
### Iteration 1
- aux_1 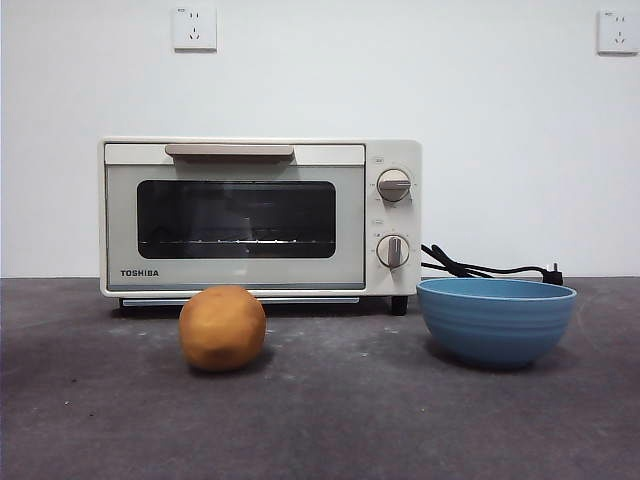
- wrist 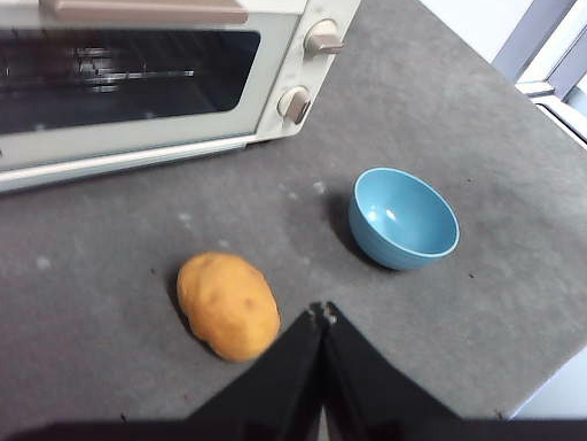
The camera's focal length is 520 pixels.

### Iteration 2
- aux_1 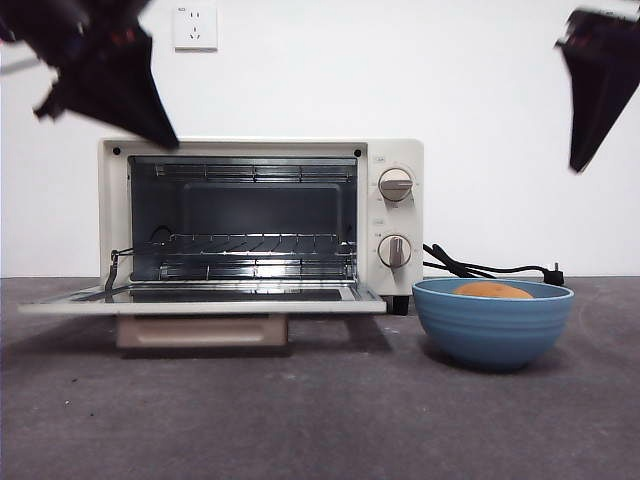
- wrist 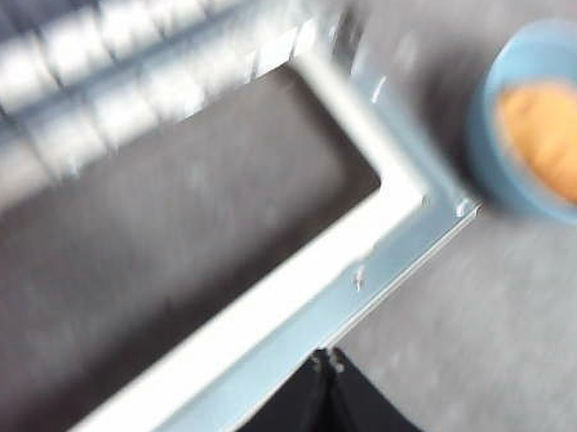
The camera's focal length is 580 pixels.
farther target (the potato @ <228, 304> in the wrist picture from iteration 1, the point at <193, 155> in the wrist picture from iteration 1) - The point at <193, 155> in the wrist picture from iteration 1.
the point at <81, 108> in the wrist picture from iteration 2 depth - 30 centimetres.

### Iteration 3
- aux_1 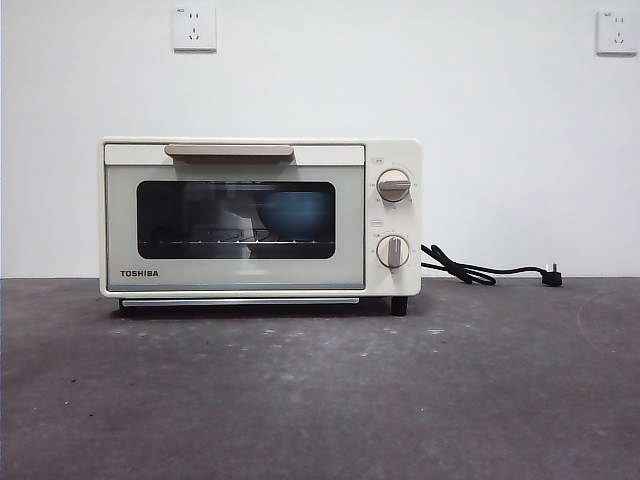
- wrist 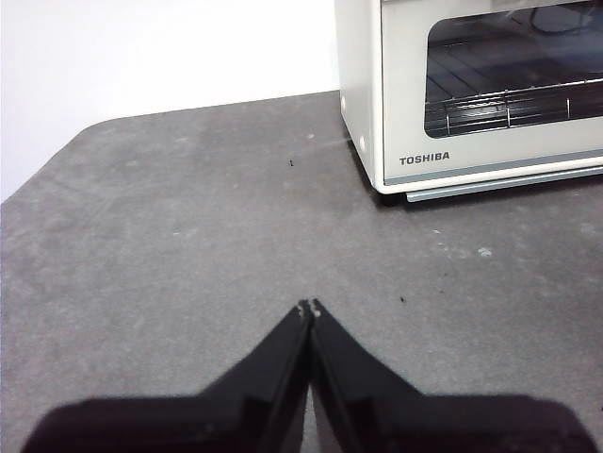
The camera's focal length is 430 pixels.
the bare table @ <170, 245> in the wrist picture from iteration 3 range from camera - 39 centimetres.
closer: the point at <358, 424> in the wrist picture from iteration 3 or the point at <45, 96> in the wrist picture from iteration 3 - The point at <358, 424> in the wrist picture from iteration 3.
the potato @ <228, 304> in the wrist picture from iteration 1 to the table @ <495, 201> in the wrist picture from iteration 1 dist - 47 centimetres.
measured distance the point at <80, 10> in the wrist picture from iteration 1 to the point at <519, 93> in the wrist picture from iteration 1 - 91 centimetres.
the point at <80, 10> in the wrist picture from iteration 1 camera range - 32 centimetres.
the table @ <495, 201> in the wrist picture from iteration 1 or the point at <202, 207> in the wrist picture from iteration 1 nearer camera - The point at <202, 207> in the wrist picture from iteration 1.
